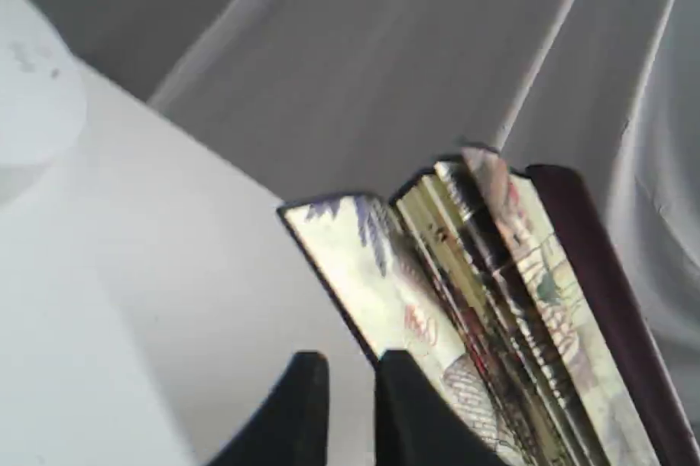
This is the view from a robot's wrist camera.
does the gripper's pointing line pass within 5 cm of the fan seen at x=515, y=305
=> no
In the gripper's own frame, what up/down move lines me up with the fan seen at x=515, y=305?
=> down: 4.9 cm
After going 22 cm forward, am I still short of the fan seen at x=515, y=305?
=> no
